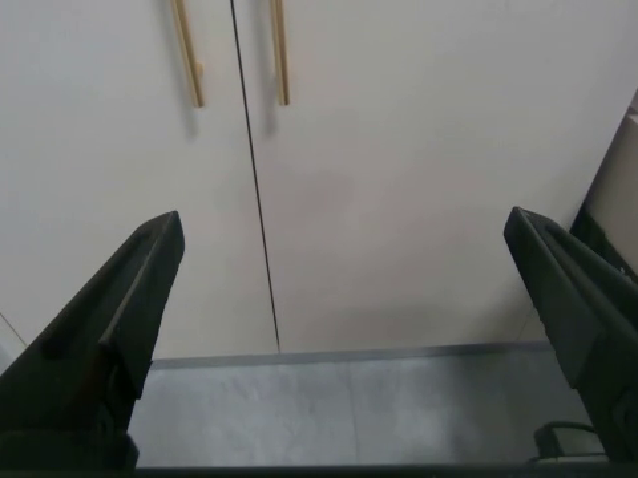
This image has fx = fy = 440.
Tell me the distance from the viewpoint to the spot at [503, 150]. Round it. 49 centimetres
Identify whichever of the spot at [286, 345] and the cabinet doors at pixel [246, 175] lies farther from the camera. the spot at [286, 345]
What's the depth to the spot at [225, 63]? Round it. 40 centimetres
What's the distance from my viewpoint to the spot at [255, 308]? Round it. 63 centimetres
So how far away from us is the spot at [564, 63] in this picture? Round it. 43 centimetres
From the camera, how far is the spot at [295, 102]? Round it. 43 centimetres
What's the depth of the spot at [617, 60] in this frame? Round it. 43 centimetres
